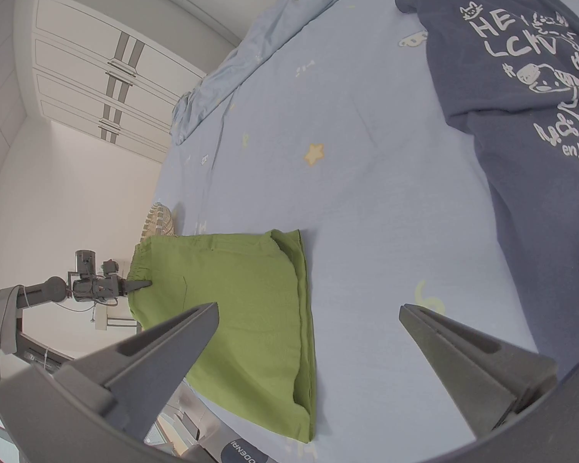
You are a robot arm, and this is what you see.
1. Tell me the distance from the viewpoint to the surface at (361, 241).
about 19 cm
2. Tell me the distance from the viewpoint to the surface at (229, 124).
about 51 cm
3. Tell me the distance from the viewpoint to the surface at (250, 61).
about 51 cm
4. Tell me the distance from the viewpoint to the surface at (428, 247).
about 15 cm
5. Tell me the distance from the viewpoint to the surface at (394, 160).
about 18 cm
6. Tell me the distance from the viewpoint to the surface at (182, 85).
about 109 cm
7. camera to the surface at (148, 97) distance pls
about 116 cm
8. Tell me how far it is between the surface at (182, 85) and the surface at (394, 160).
about 158 cm
